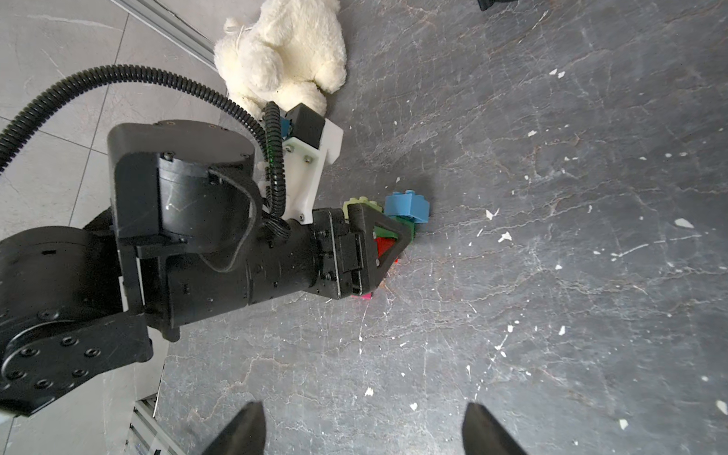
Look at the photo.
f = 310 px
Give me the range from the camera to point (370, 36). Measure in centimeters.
Approximately 44.8 cm
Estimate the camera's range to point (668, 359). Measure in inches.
Approximately 7.8 in
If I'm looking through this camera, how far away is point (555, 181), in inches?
Approximately 10.3 in
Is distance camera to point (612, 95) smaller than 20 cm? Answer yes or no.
No
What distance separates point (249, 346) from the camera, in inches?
Approximately 18.1 in
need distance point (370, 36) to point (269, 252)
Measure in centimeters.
Approximately 35.7 cm
